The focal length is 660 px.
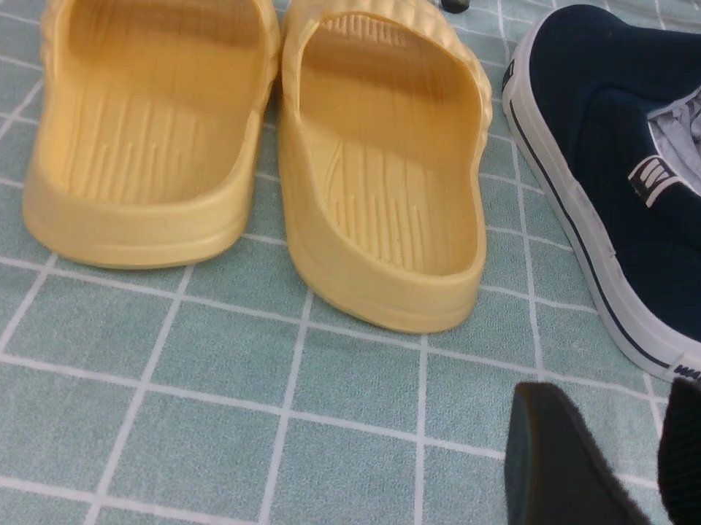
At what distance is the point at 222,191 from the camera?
0.796ft

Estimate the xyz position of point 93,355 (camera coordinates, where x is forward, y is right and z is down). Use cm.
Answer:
(22.3, -8.6, 3.1)

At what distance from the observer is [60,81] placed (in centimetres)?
28.2

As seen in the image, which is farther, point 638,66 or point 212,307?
point 638,66

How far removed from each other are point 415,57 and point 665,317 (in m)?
0.188

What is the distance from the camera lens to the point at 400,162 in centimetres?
31.0

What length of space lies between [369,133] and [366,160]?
0.070ft

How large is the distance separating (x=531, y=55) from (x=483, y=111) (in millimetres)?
85

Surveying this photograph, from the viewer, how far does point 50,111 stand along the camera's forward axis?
269mm

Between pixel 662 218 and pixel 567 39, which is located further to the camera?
pixel 567 39

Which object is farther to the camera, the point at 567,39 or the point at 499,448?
the point at 567,39

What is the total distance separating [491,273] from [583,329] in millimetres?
45

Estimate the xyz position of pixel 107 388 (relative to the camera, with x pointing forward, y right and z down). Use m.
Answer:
(0.216, -0.079, 0.041)

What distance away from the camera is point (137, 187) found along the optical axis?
0.864 ft

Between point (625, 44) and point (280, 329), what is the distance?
21.4 cm

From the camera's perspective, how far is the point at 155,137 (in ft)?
0.938

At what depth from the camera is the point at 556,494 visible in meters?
0.084

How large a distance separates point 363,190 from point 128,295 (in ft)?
0.354

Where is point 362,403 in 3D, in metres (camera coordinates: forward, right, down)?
(0.232, 0.004, 0.050)

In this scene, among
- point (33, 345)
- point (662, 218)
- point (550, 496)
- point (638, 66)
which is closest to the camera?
point (550, 496)

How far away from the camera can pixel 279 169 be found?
294mm

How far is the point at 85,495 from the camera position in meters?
0.192

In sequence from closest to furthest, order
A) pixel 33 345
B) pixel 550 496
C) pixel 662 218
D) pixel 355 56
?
1. pixel 550 496
2. pixel 33 345
3. pixel 662 218
4. pixel 355 56
